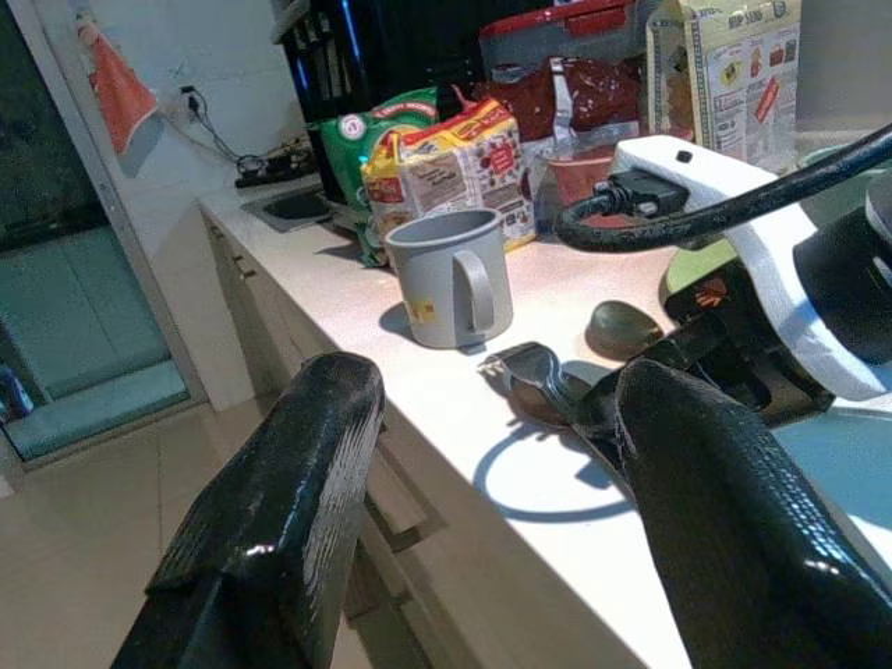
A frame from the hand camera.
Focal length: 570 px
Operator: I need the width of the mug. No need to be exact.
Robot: about 0.07 metres
